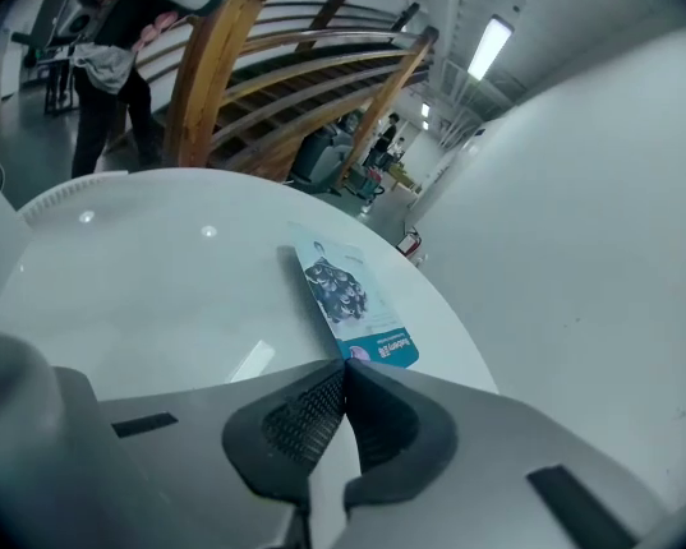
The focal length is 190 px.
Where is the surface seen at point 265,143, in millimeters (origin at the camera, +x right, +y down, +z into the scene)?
(-556, -916, 1149)

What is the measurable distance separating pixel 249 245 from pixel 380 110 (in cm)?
263.1

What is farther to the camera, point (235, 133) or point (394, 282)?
point (235, 133)

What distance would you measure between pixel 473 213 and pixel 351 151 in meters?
1.888

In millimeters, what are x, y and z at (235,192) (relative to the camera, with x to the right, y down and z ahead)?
(-132, -99, 208)

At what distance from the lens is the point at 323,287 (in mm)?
169

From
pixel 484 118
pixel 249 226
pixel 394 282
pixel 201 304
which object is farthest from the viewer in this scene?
pixel 484 118

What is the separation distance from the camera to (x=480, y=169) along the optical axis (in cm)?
129.4

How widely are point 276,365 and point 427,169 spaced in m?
4.518

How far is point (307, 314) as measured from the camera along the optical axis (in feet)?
0.510

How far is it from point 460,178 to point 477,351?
2.168 metres

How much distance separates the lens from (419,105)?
2.912 m

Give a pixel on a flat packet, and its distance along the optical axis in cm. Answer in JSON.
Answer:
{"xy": [349, 299], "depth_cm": 18.2}

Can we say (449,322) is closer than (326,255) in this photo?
No

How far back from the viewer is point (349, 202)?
257.5 centimetres

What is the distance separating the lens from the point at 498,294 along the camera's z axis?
0.466 m

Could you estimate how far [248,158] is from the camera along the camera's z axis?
113.2 centimetres

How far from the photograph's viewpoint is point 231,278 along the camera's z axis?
14.1 cm
